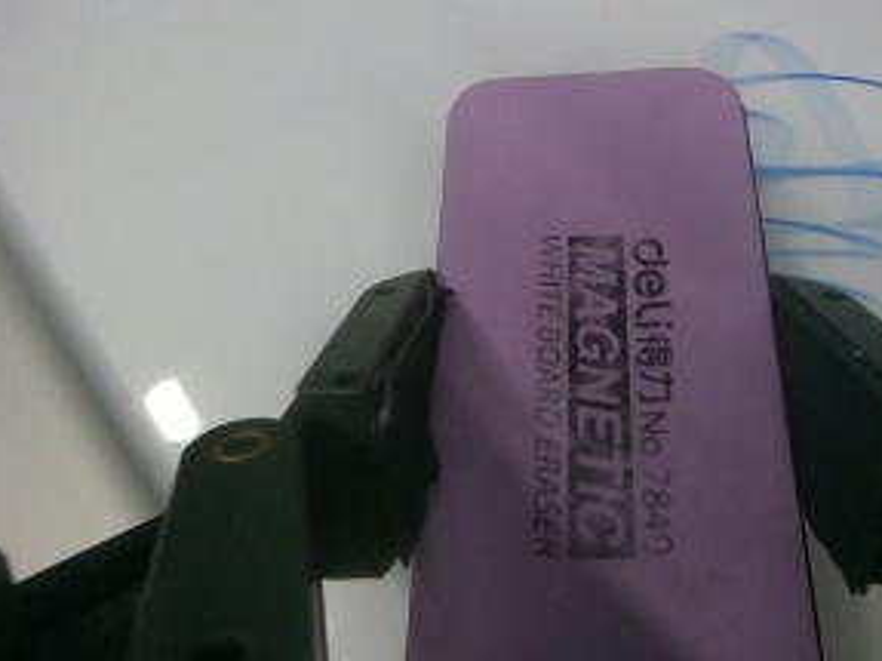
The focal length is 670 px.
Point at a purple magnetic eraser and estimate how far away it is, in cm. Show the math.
Position in the image: (610, 545)
Opposite edges: (437, 364), (775, 364)
Apparent span = 775 - 437 = 338 px
Real span ≈ 4.2 cm
Depth = focal length × real span / apparent span = 670 × 4.2 / 338 = 8.3 cm
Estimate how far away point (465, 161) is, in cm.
9.6
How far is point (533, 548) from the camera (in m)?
0.077
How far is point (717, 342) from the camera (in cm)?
8.3
